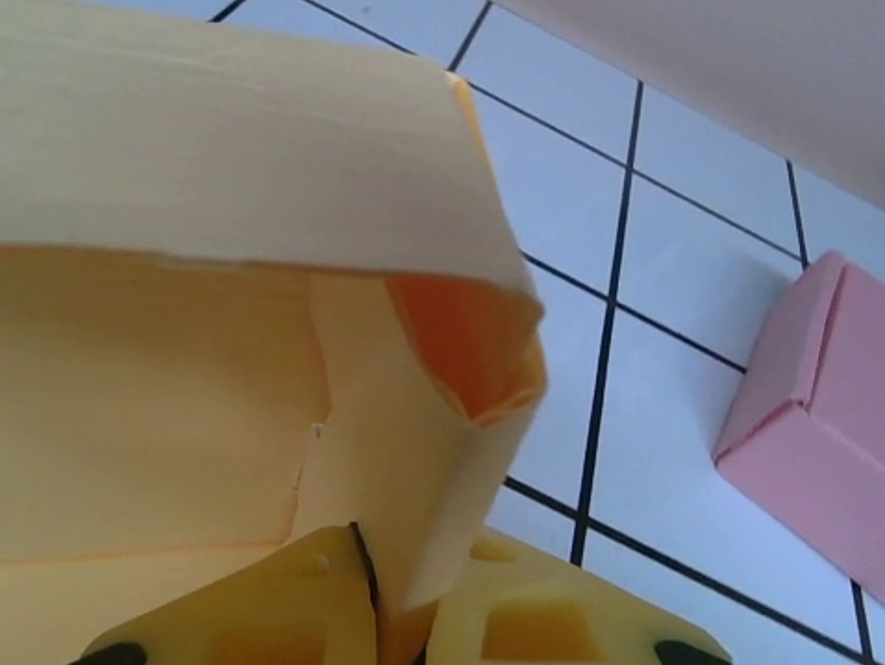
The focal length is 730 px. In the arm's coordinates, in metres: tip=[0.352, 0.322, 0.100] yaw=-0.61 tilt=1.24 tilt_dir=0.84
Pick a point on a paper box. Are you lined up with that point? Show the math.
Paper box: pixel (112, 234)
Where the gripper would land if lowered vertically: (397, 566)
Offset right in the image ≈ -0.039 m
Offset up in the image ≈ -0.003 m
Image right, in the arm's axes = (cos(yaw), sin(yaw)) = (cos(-0.61), sin(-0.61)) = (0.820, -0.573)
Image up, in the arm's axes = (-sin(yaw), cos(yaw)) = (0.573, 0.820)
Move = offset right · image right + offset up · image up = -0.039 · (0.820, -0.573) + (-0.003) · (0.573, 0.820) = (-0.034, 0.020) m
New position = tip + move = (0.352, 0.322) + (-0.034, 0.020) = (0.318, 0.342) m
Distance to move = √((-0.034)² + 0.020²) = 0.039 m
Lined up (within 0.02 m)? 0.039 ≥ 0.02, so no
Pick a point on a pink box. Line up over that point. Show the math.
Pink box: pixel (848, 432)
Where the gripper would land if lowered vertically: (397, 566)
Offset right in the image ≈ 0.165 m
Offset up in the image ≈ 0.082 m
Image right, in the arm's axes = (cos(yaw), sin(yaw)) = (cos(-0.61), sin(-0.61)) = (0.820, -0.573)
Image up, in the arm's axes = (-sin(yaw), cos(yaw)) = (0.573, 0.820)
Move = offset right · image right + offset up · image up = 0.165 · (0.820, -0.573) + 0.082 · (0.573, 0.820) = (0.182, -0.027) m
New position = tip + move = (0.352, 0.322) + (0.182, -0.027) = (0.534, 0.295) m
Distance to move = √(0.182² + (-0.027)²) = 0.184 m
Lined up to begin with (within 0.02 m)? 0.184 ≥ 0.02, so no
